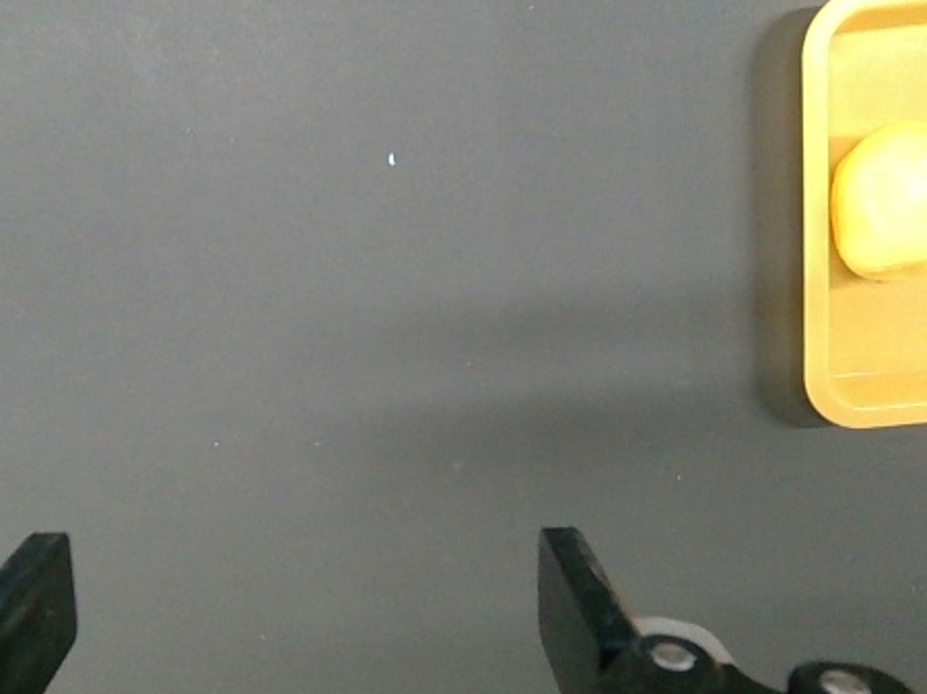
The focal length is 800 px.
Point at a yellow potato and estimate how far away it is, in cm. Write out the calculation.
Pixel: (899, 180)
Edges: (896, 122), (896, 279)
Apparent span = 279 - 122 = 157 px
Actual span ≈ 8.9 cm
Distance from the camera = focal length × actual span / apparent span = 800 × 8.9 / 157 = 45.4 cm
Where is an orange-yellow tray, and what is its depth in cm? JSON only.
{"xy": [899, 353], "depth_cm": 50.6}
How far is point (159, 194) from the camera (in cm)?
49.9
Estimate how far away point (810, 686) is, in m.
0.10
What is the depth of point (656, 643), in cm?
11.1
